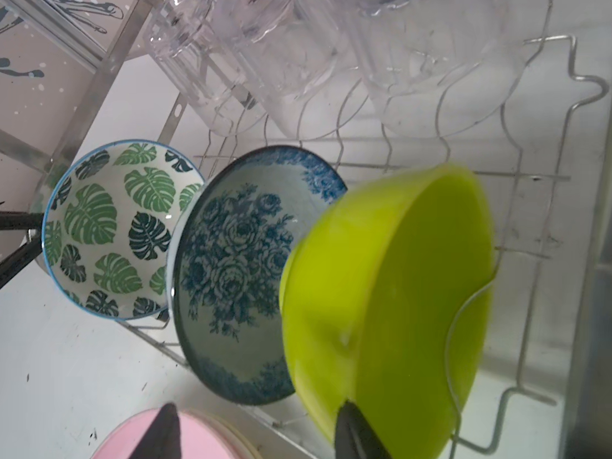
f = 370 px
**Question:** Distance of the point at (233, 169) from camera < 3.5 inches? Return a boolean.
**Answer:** False

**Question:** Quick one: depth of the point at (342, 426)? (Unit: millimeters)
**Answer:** Depth: 90 millimeters.

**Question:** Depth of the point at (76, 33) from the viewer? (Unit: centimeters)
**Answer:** Approximately 64.6 centimeters.

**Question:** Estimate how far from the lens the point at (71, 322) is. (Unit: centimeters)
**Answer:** Estimated at 43.2 centimeters.

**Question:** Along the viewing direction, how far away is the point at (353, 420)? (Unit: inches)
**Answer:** Approximately 3.5 inches.

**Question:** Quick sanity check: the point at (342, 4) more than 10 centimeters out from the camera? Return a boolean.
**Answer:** True

